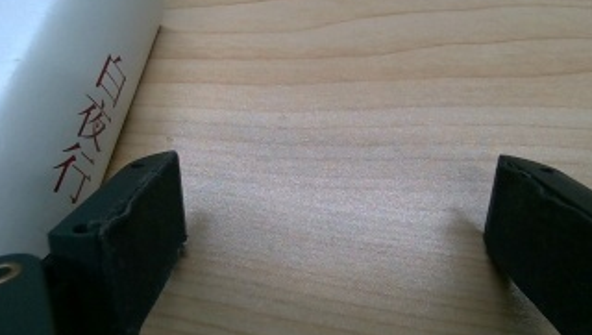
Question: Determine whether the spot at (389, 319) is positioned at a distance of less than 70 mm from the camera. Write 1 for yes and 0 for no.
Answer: 0

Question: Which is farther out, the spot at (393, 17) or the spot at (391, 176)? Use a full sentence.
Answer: Of the pair the spot at (393, 17) and the spot at (391, 176), the one farther out is the spot at (393, 17).

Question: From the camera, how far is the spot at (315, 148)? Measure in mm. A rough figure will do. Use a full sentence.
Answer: The camera sees the spot at (315, 148) at a depth of 115 mm.

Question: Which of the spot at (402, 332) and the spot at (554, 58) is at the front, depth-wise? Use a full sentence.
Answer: Between the spot at (402, 332) and the spot at (554, 58), the one that comes first in depth is the spot at (402, 332).

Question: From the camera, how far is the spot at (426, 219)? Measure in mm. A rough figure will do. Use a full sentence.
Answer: The depth of the spot at (426, 219) is 105 mm.

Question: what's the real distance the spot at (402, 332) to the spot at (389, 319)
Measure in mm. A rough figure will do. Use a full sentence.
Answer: The distance of the spot at (402, 332) from the spot at (389, 319) is about 4 mm.

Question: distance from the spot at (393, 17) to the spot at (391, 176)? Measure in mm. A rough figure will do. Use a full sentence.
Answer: The estimated distance from the spot at (391, 176) to the spot at (393, 17) is 61 mm.

